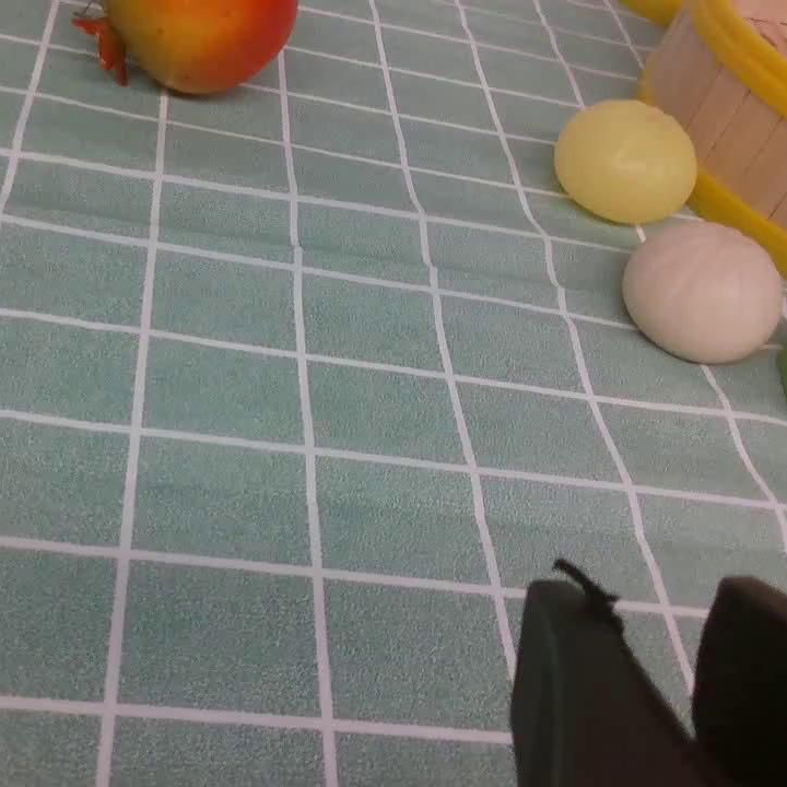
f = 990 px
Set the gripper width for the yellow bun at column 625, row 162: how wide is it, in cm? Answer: roughly 5.4 centimetres
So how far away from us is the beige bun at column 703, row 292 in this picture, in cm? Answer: roughly 32.1 centimetres
